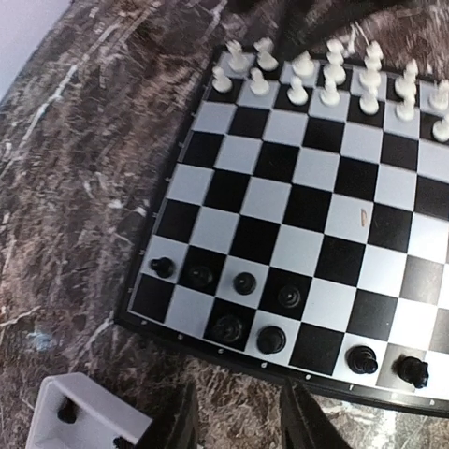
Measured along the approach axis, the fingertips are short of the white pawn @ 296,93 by 21.3 cm.
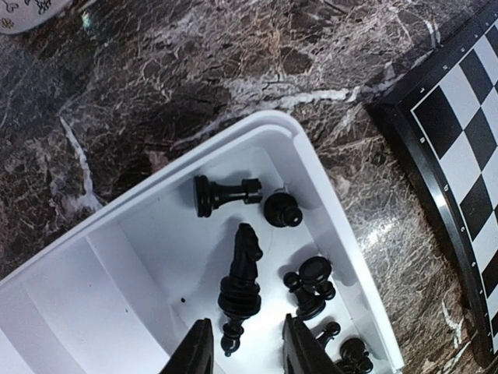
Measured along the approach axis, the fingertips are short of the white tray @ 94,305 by 1.9 cm.
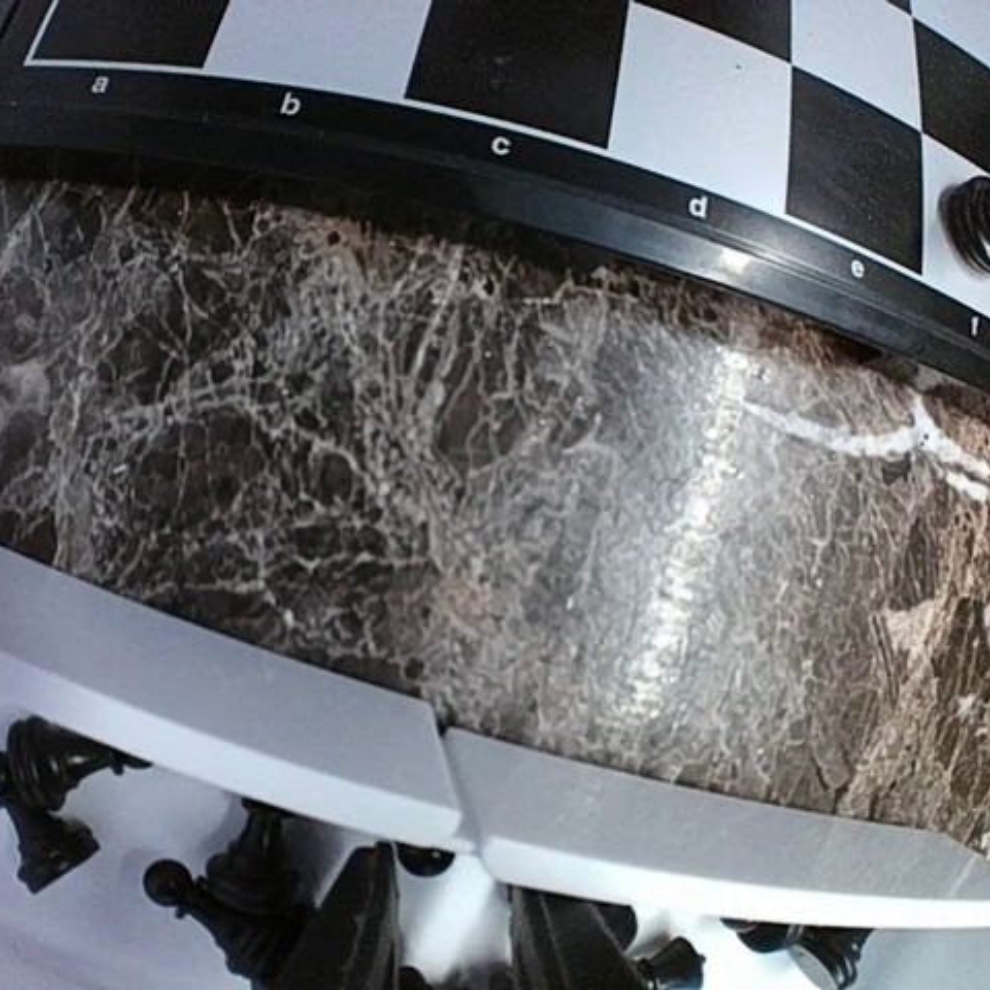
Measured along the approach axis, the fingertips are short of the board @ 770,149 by 5.2 cm.
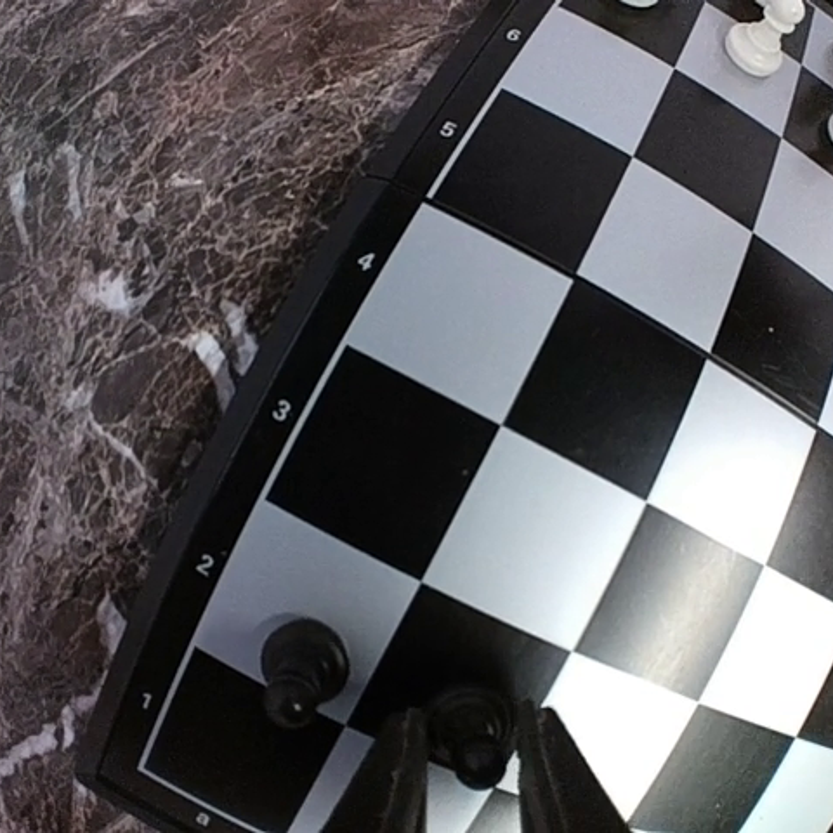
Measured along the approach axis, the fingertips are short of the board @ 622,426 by 3.7 cm.
